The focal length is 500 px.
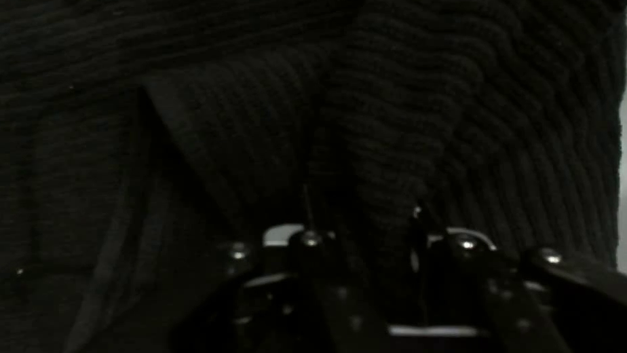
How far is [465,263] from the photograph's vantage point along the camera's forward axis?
124 millimetres

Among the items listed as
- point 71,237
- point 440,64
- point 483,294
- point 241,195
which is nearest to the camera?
point 483,294

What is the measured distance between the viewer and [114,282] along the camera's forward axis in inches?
7.59

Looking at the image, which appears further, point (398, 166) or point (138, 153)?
point (138, 153)

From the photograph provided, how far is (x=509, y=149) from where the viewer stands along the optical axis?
6.39 inches

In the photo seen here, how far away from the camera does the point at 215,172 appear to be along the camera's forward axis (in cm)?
17.1

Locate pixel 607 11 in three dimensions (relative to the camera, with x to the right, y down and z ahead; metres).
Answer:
(0.083, -0.047, 0.149)

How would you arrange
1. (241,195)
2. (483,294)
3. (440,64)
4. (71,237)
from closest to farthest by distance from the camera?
1. (483,294)
2. (440,64)
3. (241,195)
4. (71,237)

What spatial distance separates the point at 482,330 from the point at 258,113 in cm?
9.8

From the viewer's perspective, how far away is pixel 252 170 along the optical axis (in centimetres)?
17.1

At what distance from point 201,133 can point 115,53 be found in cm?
5.3

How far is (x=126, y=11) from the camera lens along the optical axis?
18.7 centimetres

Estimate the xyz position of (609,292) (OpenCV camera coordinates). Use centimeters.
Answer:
(6.6, 2.6, 11.8)

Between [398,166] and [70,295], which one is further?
[70,295]

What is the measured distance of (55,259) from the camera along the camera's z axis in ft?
0.65

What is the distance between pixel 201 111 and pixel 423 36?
76mm

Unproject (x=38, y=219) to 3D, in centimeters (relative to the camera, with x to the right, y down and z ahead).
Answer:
(-11.4, 1.8, 19.7)

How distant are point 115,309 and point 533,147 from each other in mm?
163

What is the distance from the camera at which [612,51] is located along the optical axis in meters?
0.17

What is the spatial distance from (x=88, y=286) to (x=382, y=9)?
15.2 cm

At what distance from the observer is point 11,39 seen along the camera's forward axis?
0.19 meters

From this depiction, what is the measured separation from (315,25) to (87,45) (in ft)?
0.29

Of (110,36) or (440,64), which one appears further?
(110,36)
